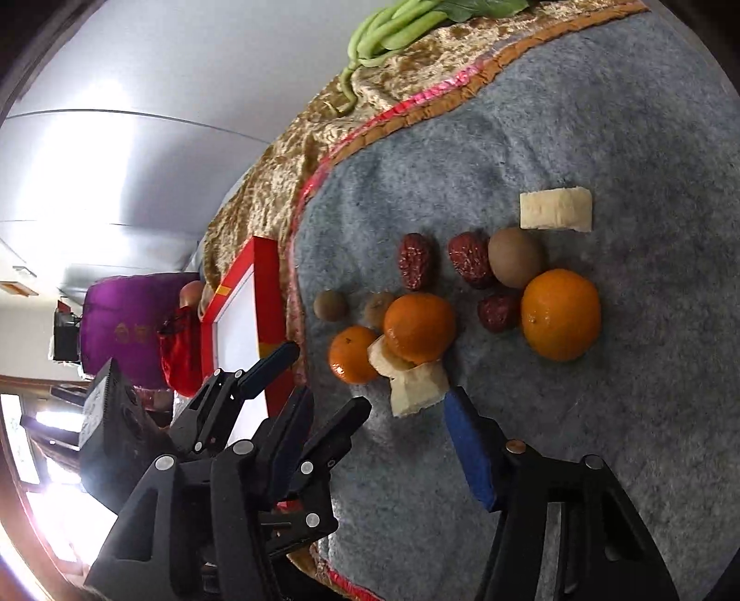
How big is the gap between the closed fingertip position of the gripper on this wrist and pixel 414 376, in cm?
2.2

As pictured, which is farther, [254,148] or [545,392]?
[254,148]

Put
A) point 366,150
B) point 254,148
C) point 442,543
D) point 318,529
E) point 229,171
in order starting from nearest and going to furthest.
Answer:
point 318,529 < point 442,543 < point 366,150 < point 254,148 < point 229,171

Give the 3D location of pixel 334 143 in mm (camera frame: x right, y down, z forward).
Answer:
(-33, -141, 197)

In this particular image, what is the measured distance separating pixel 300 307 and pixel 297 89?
248 millimetres

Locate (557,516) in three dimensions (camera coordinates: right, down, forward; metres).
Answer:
(0.076, 0.084, 0.078)

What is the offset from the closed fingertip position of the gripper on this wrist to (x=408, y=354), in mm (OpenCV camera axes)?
(14, -19, 4)

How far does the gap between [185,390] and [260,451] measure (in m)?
0.502

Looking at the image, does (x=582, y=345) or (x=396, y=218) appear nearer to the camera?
(x=582, y=345)

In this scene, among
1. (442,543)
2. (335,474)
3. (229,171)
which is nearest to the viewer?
(442,543)

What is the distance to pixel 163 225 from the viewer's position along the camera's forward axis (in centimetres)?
49.2

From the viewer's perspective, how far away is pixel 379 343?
0.153 metres

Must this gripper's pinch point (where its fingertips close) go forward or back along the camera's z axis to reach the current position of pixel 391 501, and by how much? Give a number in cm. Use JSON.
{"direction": "forward", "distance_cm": 2.8}

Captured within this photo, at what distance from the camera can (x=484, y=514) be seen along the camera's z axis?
10.7 centimetres

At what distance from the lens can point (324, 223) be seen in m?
0.196

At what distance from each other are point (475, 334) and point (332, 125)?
20.1 cm

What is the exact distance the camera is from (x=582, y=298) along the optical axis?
7.9 cm

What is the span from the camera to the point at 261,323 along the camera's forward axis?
23.9 cm

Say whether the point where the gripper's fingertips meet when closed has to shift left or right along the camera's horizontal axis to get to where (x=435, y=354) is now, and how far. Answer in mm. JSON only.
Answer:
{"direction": "right", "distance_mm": 27}

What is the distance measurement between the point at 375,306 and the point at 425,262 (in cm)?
3.9

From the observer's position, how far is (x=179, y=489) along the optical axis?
0.051 m

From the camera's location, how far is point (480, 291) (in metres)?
0.129

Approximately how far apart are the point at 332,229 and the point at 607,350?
0.601 feet

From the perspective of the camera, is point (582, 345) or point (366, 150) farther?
point (366, 150)

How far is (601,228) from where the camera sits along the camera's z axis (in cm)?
8.1

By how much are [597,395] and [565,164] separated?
0.309 ft

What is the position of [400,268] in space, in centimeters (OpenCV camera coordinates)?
(1.3, -2.6, 15.0)
